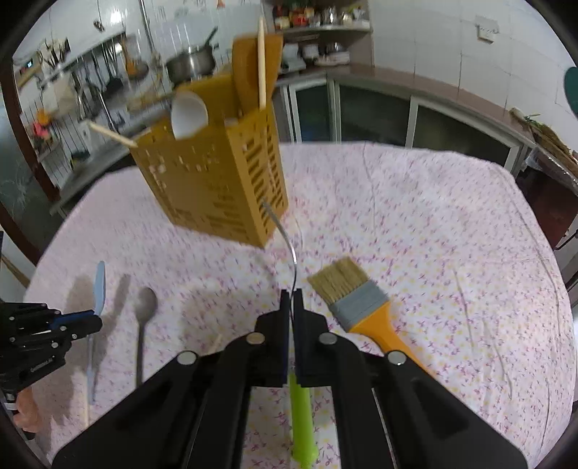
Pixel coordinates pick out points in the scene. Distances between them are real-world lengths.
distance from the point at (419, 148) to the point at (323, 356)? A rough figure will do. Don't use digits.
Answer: one hundred eleven centimetres
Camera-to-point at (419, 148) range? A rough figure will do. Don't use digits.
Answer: eighty-seven centimetres
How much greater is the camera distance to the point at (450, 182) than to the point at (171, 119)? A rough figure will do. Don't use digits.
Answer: four centimetres
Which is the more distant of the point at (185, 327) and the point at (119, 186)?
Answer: the point at (119, 186)
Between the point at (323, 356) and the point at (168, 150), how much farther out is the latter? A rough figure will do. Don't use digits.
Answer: nine centimetres
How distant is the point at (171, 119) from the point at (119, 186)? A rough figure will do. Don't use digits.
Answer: thirty-three centimetres
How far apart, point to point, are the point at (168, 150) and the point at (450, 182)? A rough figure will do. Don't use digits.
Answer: thirty-six centimetres
